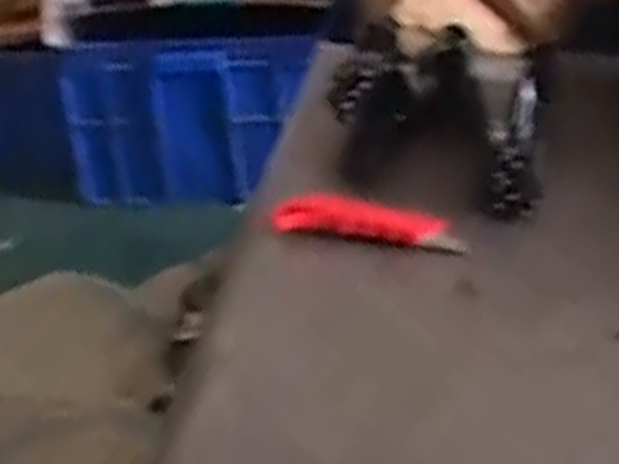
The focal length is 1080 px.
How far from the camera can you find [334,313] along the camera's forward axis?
0.814 metres

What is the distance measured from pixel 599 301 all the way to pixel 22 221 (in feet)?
4.202

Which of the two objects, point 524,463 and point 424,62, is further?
point 424,62

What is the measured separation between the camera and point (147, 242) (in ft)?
5.915

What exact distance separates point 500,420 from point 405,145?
1.154 ft

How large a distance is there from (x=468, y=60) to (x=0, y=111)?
134.5 cm

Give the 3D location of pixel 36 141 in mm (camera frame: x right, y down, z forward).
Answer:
(-533, -176, 2144)

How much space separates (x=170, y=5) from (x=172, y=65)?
6.76 inches

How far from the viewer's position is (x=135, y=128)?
209.1cm

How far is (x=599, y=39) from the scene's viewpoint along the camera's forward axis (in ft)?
3.967

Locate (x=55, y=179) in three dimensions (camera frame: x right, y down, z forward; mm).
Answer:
(-516, -107, 2229)

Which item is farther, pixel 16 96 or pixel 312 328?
pixel 16 96

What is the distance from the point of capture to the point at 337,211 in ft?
2.759

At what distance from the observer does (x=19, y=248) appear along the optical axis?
203.7 centimetres

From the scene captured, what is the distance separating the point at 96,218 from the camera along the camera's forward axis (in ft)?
6.122

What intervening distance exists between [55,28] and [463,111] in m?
1.127

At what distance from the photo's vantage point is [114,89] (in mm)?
1998

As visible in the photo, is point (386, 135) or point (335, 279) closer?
point (335, 279)

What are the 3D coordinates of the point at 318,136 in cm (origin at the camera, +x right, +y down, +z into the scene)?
(0.8, -8.1, 92.1)

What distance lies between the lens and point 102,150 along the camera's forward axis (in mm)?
2154

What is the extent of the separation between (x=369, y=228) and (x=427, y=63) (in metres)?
0.203

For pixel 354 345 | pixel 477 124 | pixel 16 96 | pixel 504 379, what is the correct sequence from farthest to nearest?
pixel 16 96 → pixel 477 124 → pixel 354 345 → pixel 504 379

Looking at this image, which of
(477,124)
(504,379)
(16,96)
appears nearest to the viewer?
(504,379)
